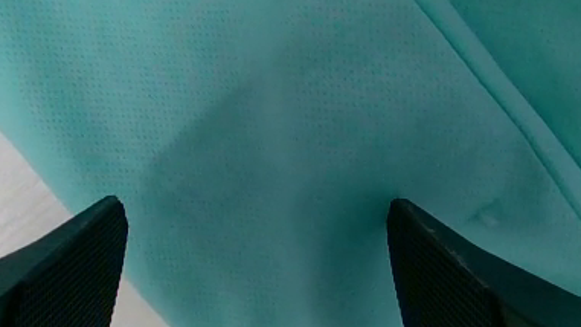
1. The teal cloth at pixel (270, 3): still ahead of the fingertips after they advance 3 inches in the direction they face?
no
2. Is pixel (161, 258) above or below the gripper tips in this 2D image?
below
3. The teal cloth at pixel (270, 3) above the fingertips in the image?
yes
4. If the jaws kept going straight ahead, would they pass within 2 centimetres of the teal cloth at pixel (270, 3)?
no
